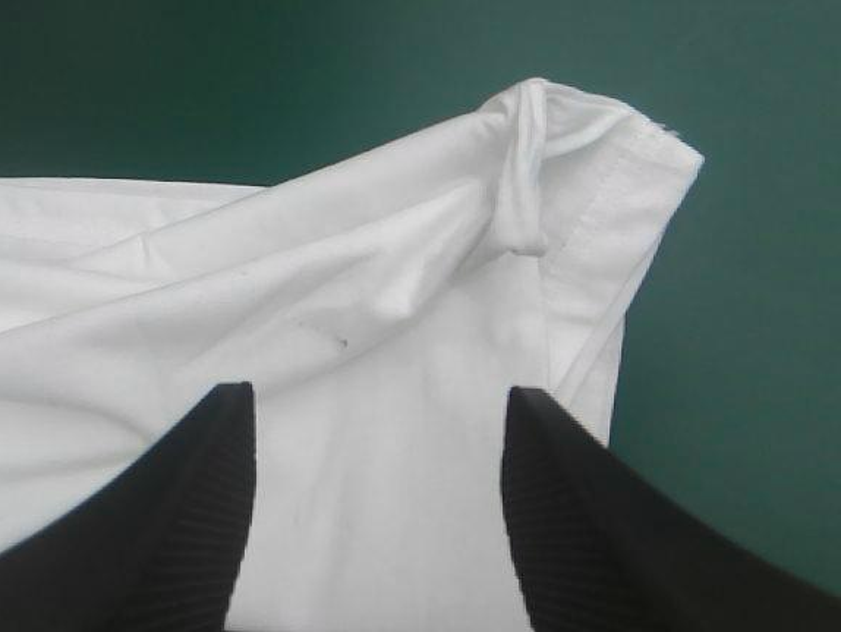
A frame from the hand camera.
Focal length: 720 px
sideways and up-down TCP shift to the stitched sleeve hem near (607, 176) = Right by 7.8 centimetres; up by 0.8 centimetres
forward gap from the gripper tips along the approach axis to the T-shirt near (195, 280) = 13.6 centimetres
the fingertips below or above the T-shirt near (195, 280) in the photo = Below
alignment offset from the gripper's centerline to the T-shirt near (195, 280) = Left by 6.5 centimetres; down by 3.1 centimetres
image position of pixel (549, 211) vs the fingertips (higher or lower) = Higher
